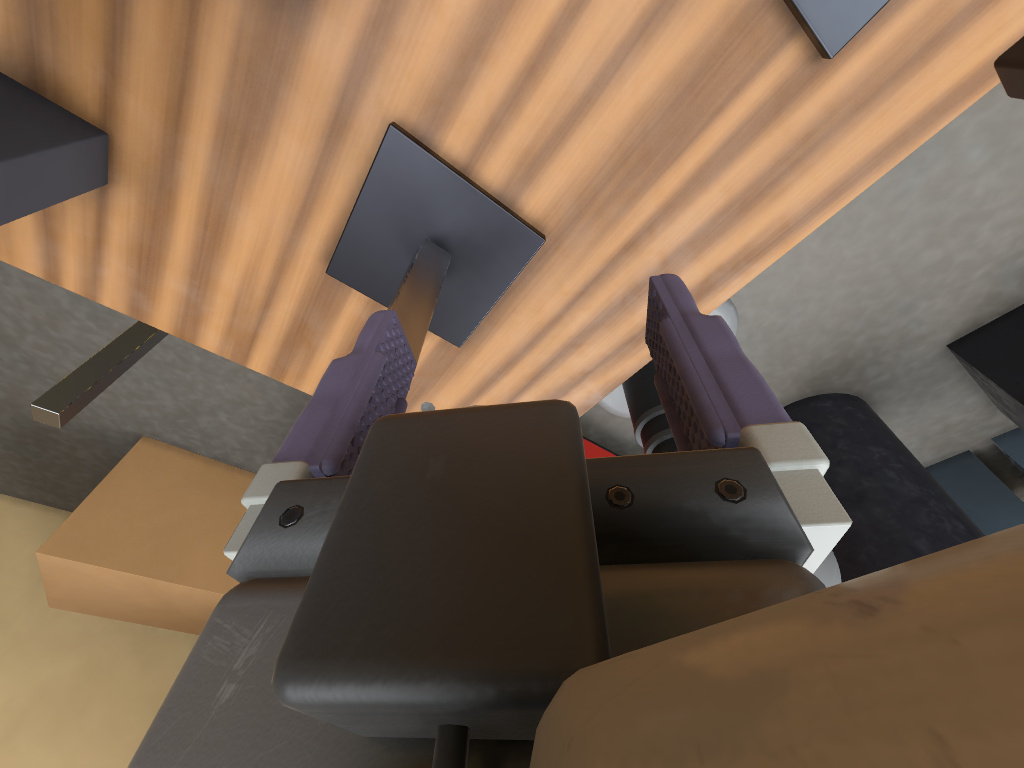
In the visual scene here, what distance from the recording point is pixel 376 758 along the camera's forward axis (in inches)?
1.83

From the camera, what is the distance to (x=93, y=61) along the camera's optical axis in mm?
301

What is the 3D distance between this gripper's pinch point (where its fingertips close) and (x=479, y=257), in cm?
25.3

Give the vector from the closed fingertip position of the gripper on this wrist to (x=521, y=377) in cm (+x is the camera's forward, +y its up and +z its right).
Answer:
(35.0, -1.5, 0.8)

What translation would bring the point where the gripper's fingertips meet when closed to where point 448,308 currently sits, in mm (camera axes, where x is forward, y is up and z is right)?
(270, 57, -72)

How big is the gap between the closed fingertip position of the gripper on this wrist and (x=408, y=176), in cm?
25.6

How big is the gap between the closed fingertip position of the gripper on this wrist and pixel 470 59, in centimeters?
26.0

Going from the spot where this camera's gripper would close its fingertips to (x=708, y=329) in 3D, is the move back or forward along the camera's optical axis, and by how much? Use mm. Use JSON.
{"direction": "back", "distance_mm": 45}

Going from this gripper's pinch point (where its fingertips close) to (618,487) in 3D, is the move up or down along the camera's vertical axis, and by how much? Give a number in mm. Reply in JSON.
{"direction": "down", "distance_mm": 42}

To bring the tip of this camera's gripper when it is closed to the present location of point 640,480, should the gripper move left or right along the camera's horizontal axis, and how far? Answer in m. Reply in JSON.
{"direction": "right", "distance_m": 0.018}

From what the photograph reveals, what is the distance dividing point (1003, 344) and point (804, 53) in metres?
1.668

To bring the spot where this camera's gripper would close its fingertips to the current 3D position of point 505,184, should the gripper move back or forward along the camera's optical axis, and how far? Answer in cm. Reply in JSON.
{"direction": "forward", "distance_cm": 19.6}

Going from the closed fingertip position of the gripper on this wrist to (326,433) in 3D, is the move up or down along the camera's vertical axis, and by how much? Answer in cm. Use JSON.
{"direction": "down", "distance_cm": 3.7}

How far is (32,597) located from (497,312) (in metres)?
3.198

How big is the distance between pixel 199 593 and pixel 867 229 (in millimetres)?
2715

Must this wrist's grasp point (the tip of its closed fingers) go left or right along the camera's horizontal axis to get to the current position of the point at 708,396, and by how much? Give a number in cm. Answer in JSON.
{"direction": "right", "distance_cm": 4.3}

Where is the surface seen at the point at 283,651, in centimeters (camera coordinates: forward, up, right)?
(3.7, -2.5, -2.2)

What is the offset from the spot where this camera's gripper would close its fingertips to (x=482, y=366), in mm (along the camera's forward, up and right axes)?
(339, -2, -41)

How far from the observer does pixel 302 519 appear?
74mm

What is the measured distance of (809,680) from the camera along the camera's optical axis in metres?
0.016
